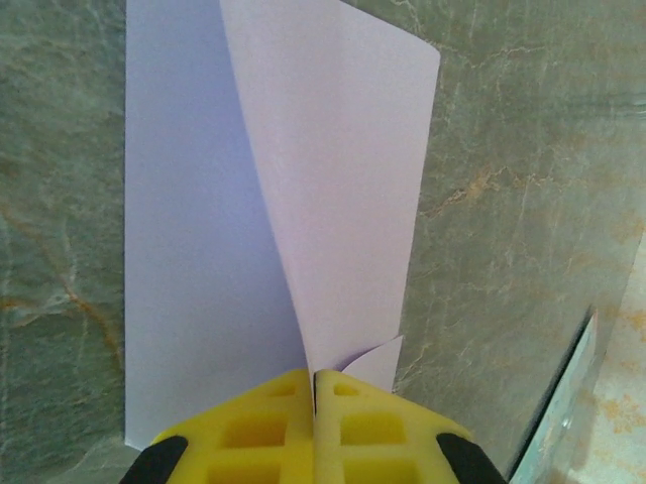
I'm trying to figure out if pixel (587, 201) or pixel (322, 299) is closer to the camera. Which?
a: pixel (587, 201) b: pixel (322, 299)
b
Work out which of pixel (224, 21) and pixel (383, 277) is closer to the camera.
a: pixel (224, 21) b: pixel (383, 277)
a
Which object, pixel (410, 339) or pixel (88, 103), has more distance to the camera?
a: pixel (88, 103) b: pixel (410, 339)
b
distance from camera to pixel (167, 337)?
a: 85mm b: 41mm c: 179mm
a
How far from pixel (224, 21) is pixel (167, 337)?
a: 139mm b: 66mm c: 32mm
b
